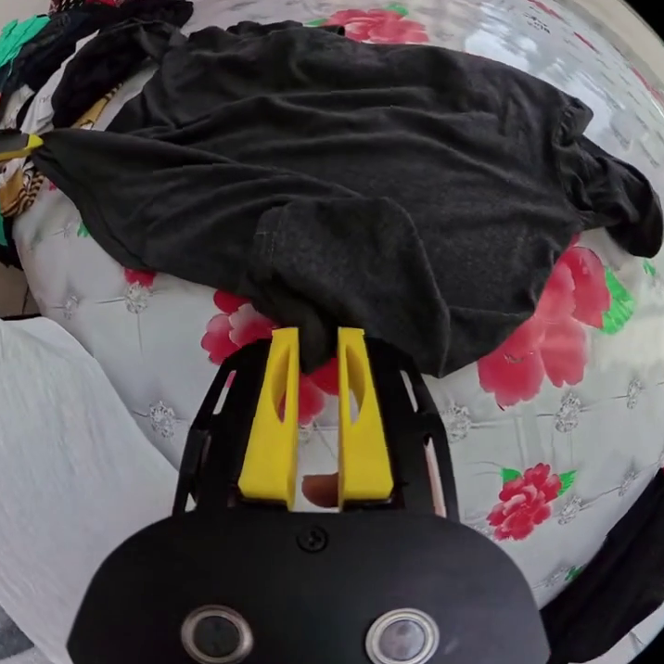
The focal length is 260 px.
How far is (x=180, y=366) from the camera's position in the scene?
198 mm

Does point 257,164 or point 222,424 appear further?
point 257,164

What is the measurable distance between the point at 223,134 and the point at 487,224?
0.830ft

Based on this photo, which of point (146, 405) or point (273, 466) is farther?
point (146, 405)

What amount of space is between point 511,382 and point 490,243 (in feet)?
0.36

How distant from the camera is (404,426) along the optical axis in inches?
2.99

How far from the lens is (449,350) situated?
0.584ft

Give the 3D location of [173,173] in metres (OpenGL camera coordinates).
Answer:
(-0.148, 0.155, -0.194)

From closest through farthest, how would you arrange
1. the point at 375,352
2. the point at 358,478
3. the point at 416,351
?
the point at 358,478 < the point at 375,352 < the point at 416,351

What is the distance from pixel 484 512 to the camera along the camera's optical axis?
176 mm

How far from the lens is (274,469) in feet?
0.20

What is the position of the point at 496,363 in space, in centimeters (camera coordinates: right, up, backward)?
(13.0, -2.3, -18.3)

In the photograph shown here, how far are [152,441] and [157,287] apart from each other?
0.15 meters

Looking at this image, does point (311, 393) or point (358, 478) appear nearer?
point (358, 478)

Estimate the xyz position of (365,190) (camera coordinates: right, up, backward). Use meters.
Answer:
(0.029, 0.111, -0.189)

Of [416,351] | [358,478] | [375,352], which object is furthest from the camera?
[416,351]

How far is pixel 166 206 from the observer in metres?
0.19

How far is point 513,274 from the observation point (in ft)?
0.59

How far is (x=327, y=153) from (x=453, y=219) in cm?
11.5

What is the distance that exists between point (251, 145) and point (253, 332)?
0.563 ft

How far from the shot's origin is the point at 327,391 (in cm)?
19.2

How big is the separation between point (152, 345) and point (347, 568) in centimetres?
23.6

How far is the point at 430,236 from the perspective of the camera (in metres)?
0.18
